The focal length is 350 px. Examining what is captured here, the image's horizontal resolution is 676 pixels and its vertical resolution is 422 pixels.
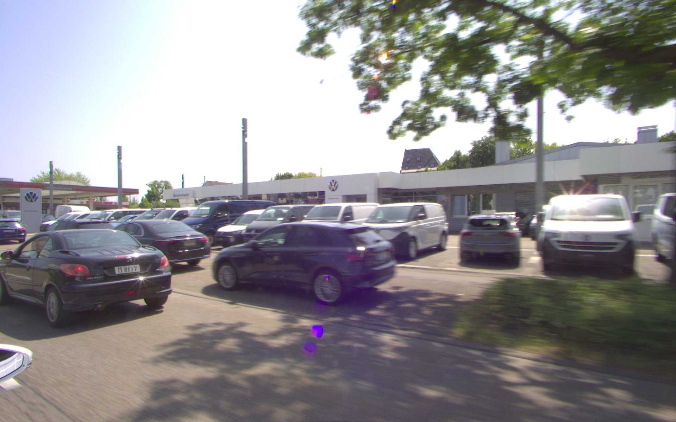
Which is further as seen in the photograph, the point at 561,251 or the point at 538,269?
the point at 538,269

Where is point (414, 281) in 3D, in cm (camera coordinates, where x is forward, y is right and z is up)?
(822, 182, -146)

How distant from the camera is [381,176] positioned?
25.8 m

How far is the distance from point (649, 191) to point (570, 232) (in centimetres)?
1116

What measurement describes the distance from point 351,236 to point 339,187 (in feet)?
68.4

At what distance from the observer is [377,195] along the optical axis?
25764 mm

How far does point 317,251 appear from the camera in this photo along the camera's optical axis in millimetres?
6290

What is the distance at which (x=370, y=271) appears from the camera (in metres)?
6.00

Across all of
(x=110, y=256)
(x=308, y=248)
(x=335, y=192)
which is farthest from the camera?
(x=335, y=192)

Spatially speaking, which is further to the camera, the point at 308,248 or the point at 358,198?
the point at 358,198

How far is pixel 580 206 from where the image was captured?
395 inches

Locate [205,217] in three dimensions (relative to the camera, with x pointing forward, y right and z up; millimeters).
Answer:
(17315, -6674, 11)

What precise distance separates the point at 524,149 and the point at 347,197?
66.9 ft

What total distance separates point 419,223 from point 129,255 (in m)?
9.15

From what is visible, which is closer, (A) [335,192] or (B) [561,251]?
(B) [561,251]

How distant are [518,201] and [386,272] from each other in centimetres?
2054

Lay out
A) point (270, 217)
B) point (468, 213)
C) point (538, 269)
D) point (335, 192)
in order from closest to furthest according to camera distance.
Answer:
1. point (538, 269)
2. point (270, 217)
3. point (468, 213)
4. point (335, 192)

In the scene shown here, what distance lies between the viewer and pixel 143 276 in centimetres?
505

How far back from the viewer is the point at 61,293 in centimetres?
480

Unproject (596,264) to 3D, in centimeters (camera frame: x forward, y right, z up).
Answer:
(820, 613, -107)

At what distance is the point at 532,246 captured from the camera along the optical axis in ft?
49.9

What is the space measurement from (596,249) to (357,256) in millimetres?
6172

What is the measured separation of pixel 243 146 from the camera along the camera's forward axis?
22264 millimetres
